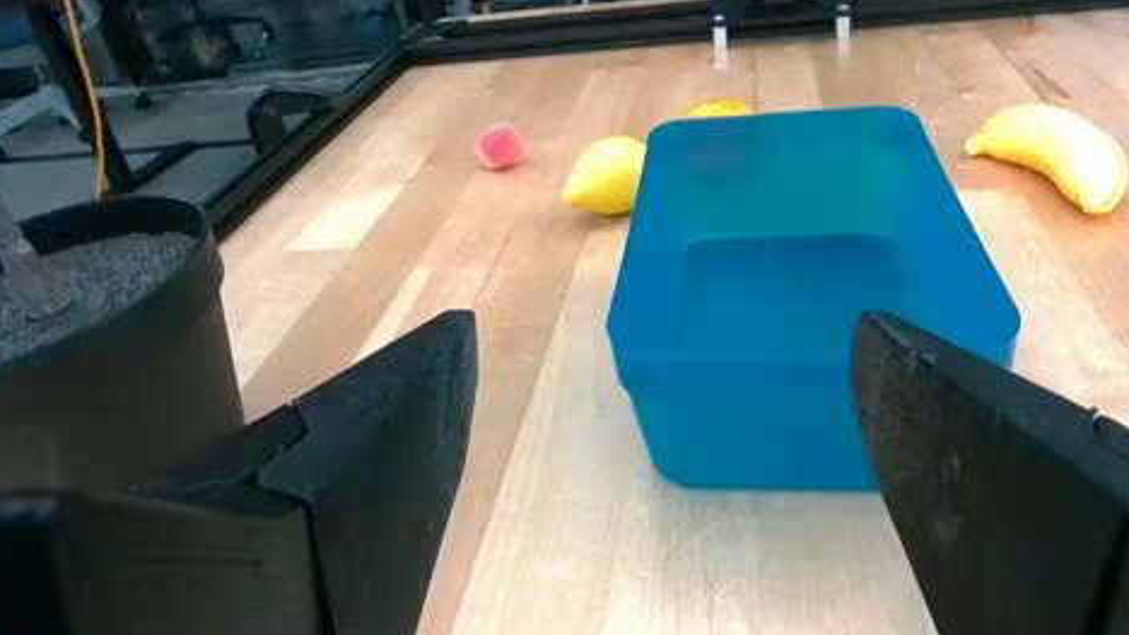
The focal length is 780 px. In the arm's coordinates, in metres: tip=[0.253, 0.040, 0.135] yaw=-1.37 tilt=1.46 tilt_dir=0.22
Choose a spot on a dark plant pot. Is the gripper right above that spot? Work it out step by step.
Dark plant pot: pixel (95, 409)
Where the gripper would land: below the picture
Error right in the picture ≈ -0.186 m
Error up in the picture ≈ 0.107 m
Picture right, in the arm's axes = (cos(yaw), sin(yaw)) = (cos(-1.37), sin(-1.37)) = (0.199, -0.980)
Picture up, in the arm's axes = (-sin(yaw), cos(yaw)) = (0.980, 0.199)
Move = error right × picture right + error up × picture up = -0.186 × (0.199, -0.980) + 0.107 × (0.980, 0.199) = (0.068, 0.204) m
New position = tip + move = (0.253, 0.040) + (0.068, 0.204) = (0.321, 0.244) m
Distance to move = √(0.068² + 0.204²) = 0.215 m
Lined up (within 0.02 m)? 0.215 ≥ 0.02, so no
